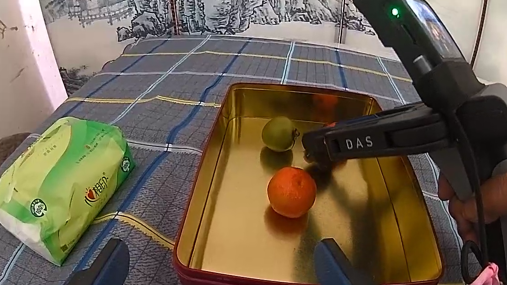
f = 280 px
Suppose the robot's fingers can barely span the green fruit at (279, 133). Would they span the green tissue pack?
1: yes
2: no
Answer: 2
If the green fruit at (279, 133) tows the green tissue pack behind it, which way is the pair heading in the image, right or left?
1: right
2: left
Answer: 1
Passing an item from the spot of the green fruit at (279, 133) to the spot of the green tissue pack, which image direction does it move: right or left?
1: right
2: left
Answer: 2
